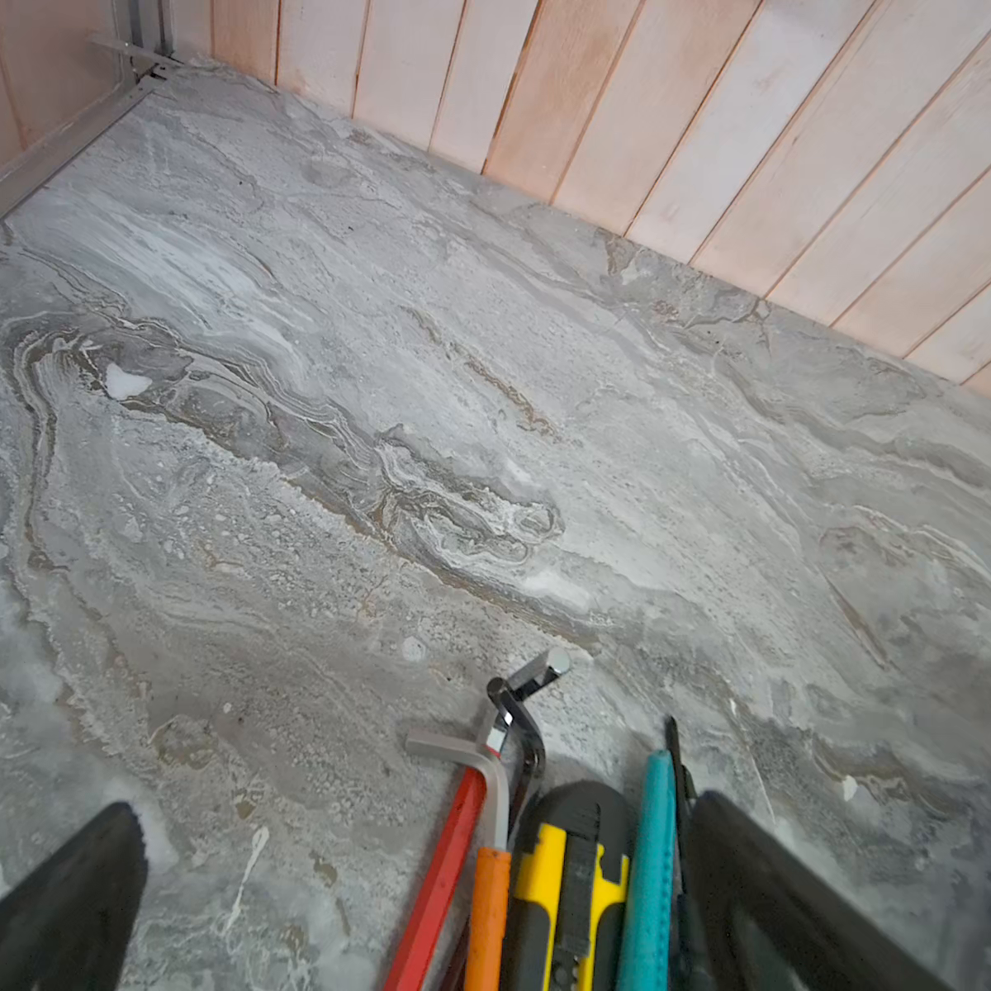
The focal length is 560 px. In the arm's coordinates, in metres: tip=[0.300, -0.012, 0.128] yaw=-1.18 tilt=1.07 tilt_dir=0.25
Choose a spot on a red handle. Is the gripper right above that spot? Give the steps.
Red handle: at (414, 951)
Spot straight below the gripper: (322, 873)
Error right in the image ~ 0.032 m
Error up in the image ~ -0.021 m
Image right, in the arm's axes = (cos(yaw), sin(yaw)) = (cos(-1.18), sin(-1.18)) = (0.381, -0.925)
Image up, in the arm's axes = (-sin(yaw), cos(yaw)) = (0.925, 0.381)
Move = error right * image right + error up * image up = 0.032 * (0.381, -0.925) + (-0.021) * (0.925, 0.381) = (-0.007, -0.038) m
New position = tip + move = (0.300, -0.012) + (-0.007, -0.038) = (0.293, -0.050) m
Length of the move = sqrt((-0.007)**2 + (-0.038)**2) = 0.039 m
Lined up (within 0.02 m)? 0.039 >= 0.02, so no
